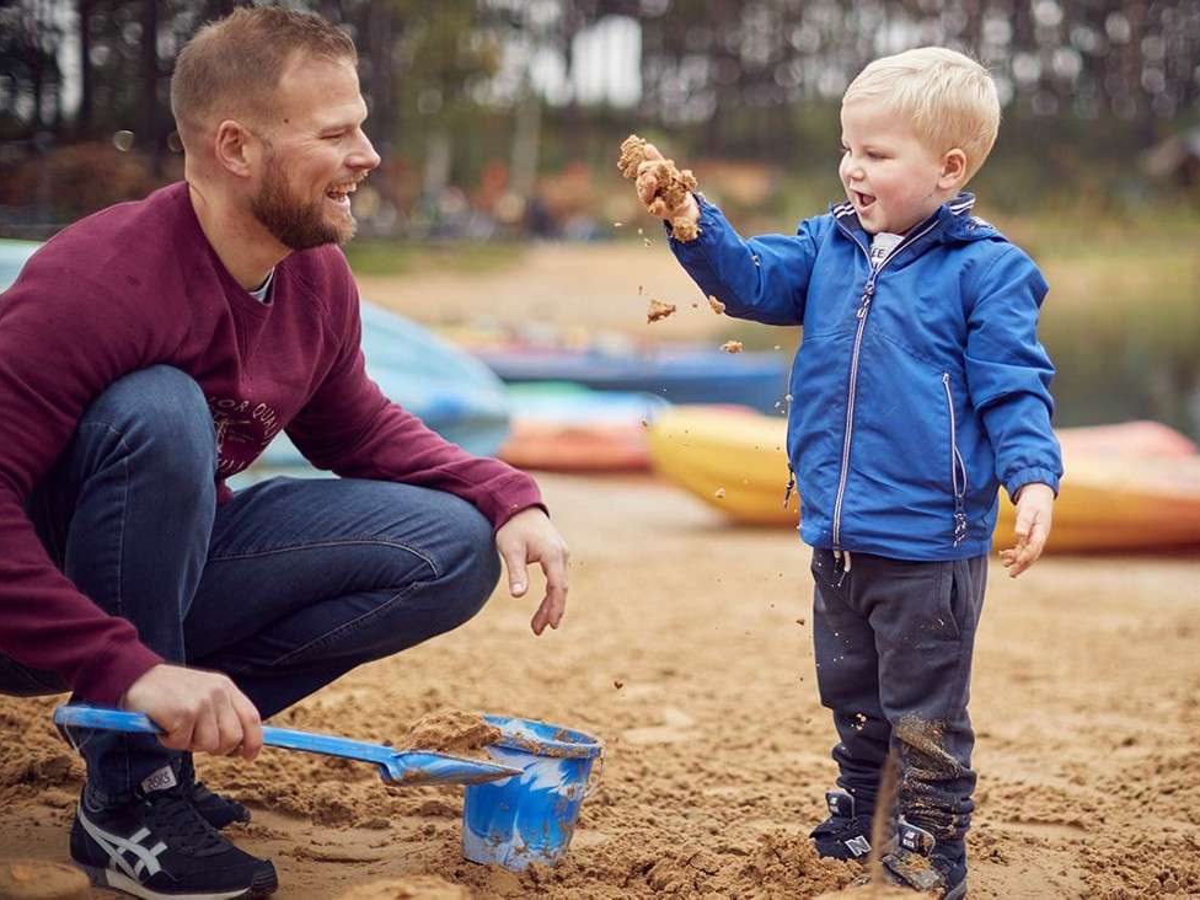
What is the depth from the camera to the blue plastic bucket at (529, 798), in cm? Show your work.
Edges: (546, 722), (507, 870)
Real span across the view: about 22.8 cm
Span in the image = sqrt((546 - 507)^2 + (870 - 722)^2) = 153 px
Focal length: about 1470 px
Distance from the camera = focal length * real span / span in the image = 1470 * 22.8 / 153 = 219.1 cm
